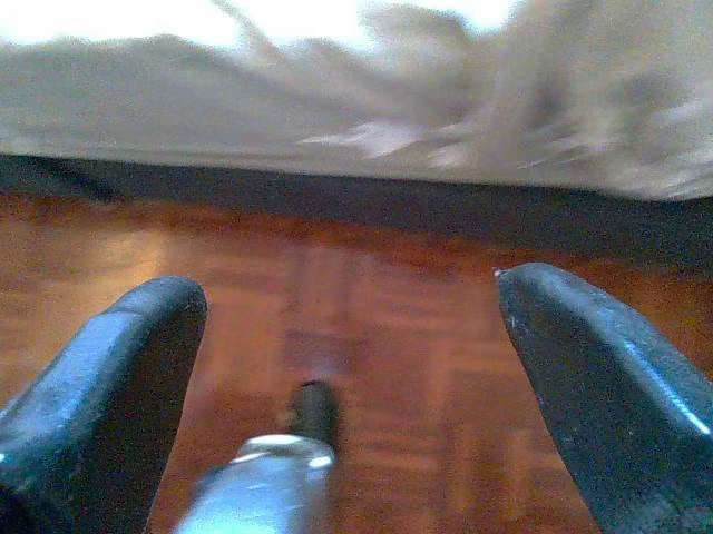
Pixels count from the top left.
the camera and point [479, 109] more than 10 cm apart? Yes.
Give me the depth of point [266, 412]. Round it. ~66 cm.
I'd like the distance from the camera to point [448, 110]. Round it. ~26 cm.
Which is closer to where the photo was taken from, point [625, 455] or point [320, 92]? Point [625, 455].
